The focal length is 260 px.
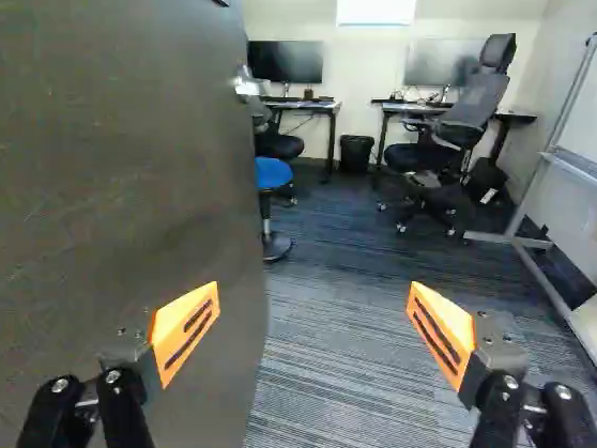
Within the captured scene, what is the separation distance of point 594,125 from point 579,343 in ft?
3.28

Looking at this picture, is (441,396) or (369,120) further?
(369,120)

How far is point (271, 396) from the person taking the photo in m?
0.91

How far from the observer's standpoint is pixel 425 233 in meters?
1.86

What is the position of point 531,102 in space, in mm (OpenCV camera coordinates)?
(1992, -1046, 2099)

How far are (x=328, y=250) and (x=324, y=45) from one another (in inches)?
85.22

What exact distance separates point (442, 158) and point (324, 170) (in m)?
1.53

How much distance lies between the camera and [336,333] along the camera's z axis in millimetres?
1142

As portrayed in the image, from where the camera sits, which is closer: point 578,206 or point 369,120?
point 578,206

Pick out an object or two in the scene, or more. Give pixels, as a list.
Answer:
- handle (246, 85)

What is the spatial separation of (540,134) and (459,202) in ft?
2.49

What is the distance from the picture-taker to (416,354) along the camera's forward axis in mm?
1047

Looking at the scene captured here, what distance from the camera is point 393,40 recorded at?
2.41 meters

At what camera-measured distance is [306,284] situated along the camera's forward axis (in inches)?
55.55

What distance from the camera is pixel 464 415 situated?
2.763ft

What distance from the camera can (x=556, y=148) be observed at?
130.5cm

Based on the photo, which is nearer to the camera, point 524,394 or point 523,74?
point 524,394

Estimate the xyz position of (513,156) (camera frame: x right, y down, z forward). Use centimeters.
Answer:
(197.0, -62.0, 226.3)
